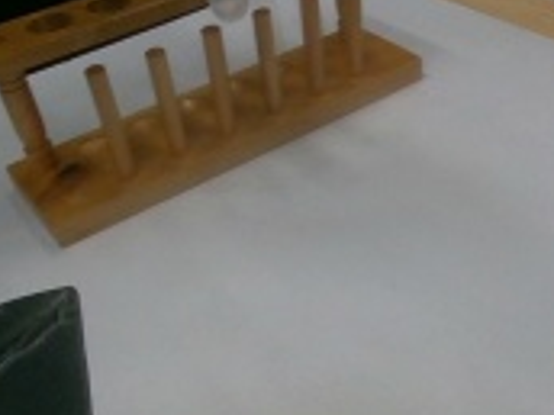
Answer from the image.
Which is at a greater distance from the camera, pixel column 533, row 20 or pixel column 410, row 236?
pixel column 533, row 20

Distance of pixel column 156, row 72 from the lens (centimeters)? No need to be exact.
35 cm

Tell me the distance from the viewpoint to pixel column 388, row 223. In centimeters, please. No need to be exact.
34 cm

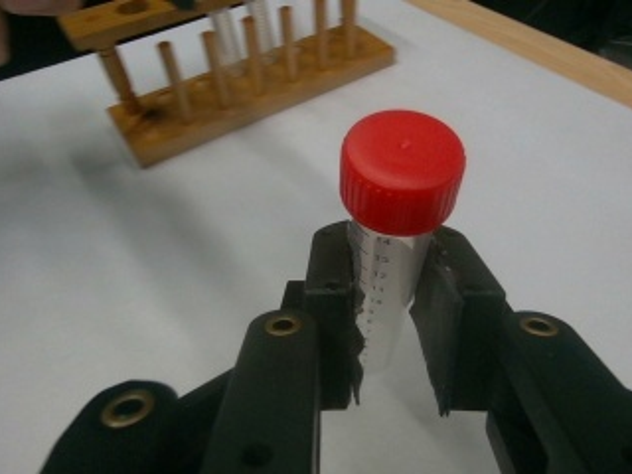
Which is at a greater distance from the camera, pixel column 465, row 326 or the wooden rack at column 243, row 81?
the wooden rack at column 243, row 81

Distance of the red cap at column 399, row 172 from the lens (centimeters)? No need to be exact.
6 cm

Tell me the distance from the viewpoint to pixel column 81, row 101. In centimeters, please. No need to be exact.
37 cm

